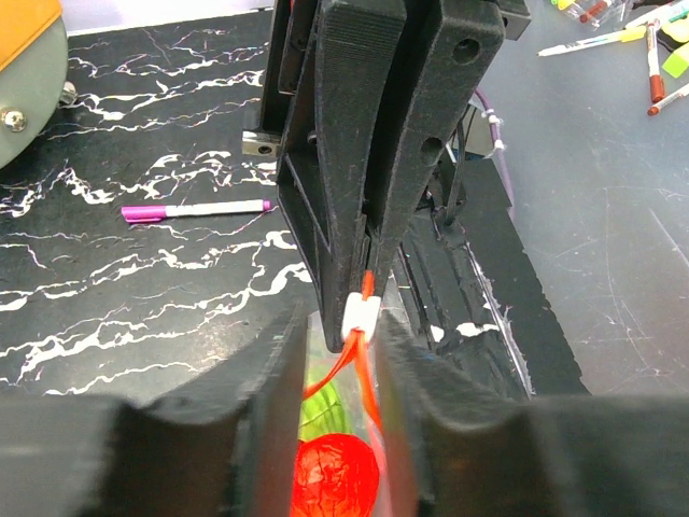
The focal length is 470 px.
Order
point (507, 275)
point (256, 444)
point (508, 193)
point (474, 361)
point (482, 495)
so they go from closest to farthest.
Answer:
point (482, 495) < point (256, 444) < point (474, 361) < point (507, 275) < point (508, 193)

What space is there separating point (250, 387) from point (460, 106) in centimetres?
11.1

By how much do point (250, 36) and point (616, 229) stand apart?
478 mm

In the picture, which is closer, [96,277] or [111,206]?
[96,277]

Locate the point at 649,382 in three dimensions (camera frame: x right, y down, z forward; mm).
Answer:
(270, 110, 406)

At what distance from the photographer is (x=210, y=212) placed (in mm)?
454

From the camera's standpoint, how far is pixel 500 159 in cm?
51.0

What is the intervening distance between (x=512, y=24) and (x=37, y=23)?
0.44m

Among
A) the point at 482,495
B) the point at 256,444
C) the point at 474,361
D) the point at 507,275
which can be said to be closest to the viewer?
the point at 482,495

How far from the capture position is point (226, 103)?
525mm

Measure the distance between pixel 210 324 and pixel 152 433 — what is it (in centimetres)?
38.3

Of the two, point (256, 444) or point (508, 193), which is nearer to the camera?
point (256, 444)

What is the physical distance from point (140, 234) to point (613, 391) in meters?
0.45

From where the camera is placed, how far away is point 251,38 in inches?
22.66

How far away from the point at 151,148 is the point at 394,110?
41.0 centimetres

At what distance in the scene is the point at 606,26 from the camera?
619mm

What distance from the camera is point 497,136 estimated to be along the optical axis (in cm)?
52.3

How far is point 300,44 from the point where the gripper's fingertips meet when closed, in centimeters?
9.1

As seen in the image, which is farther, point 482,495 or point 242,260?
point 242,260

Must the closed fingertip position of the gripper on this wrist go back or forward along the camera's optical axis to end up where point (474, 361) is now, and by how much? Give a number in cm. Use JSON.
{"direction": "forward", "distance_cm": 25.9}

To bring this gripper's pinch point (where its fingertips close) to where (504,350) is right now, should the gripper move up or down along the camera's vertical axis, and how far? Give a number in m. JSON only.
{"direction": "down", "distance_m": 0.062}

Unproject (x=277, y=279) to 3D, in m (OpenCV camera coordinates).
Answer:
(-0.062, 0.019, 0.431)

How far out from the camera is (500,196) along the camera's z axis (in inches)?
19.12

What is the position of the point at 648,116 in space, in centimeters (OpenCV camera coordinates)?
(36.6, -17.1, 55.5)

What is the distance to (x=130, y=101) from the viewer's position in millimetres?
518

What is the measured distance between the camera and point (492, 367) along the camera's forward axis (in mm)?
408

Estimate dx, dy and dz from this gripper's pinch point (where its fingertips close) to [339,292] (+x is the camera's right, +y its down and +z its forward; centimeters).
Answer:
(0.0, -0.8, 1.9)
